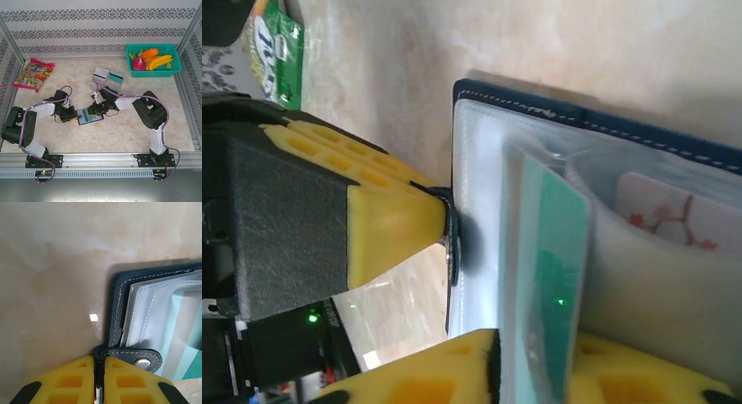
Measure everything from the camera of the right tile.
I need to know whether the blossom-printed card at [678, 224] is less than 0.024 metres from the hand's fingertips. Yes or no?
No.
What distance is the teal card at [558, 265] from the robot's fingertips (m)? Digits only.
0.026
